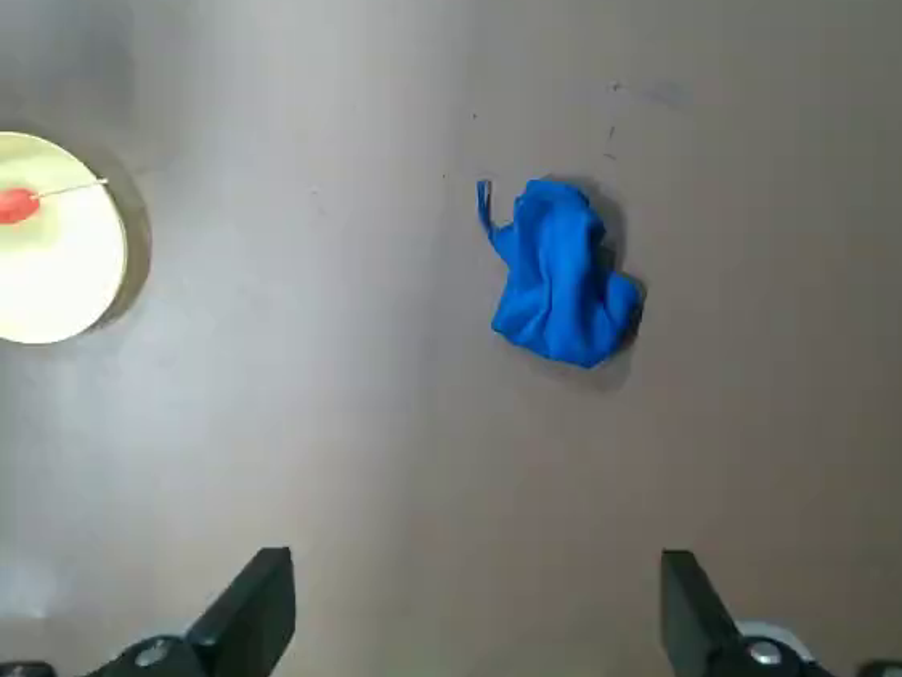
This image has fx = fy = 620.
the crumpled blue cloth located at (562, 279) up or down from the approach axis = Up.
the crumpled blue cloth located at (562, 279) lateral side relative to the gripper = Right.
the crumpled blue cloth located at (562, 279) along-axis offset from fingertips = 36.6 centimetres.
